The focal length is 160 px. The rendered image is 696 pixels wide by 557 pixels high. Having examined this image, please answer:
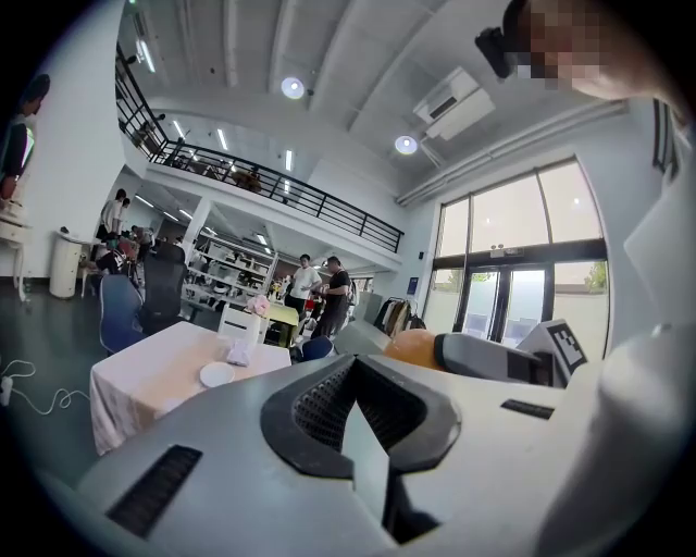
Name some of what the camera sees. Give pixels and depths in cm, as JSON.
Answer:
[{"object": "plate", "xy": [216, 374], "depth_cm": 44.3}]

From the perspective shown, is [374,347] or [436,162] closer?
[374,347]

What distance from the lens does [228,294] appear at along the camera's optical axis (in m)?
3.066

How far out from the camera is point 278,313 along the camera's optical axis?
1.806 metres

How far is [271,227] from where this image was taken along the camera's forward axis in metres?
3.952

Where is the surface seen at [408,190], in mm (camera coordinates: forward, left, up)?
(4754, -1882, 2732)

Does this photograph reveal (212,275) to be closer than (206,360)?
No

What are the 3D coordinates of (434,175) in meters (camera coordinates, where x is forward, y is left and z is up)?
(3.662, -2.242, 2.657)

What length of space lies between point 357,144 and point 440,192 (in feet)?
9.233

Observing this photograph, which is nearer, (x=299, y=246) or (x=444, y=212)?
(x=444, y=212)

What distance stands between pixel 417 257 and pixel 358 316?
96.17 inches

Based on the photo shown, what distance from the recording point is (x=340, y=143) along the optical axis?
397.5cm

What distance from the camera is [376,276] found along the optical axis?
5.311 metres

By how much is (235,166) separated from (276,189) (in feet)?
3.925

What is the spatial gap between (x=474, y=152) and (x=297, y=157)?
4869mm

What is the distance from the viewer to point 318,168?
3.867 meters

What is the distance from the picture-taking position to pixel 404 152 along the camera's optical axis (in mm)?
3199

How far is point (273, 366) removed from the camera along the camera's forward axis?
67.9cm
